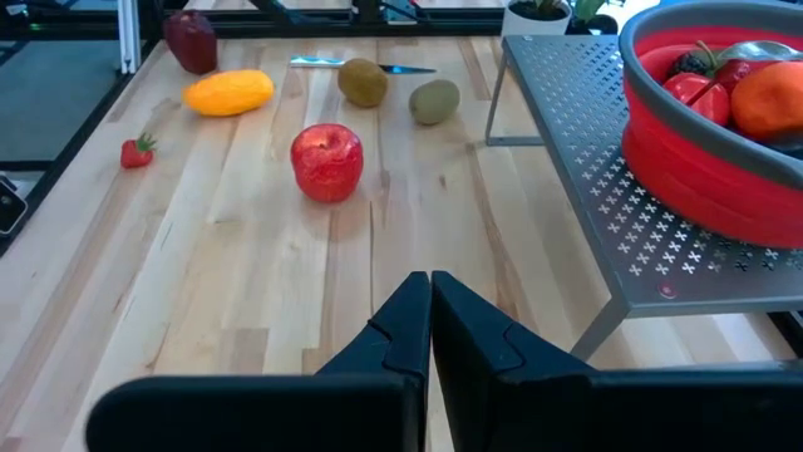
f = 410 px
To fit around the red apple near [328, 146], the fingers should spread 7.0 cm.
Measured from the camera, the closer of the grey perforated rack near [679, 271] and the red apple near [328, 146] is the grey perforated rack.
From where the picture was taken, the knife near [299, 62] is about 64.4 cm away.
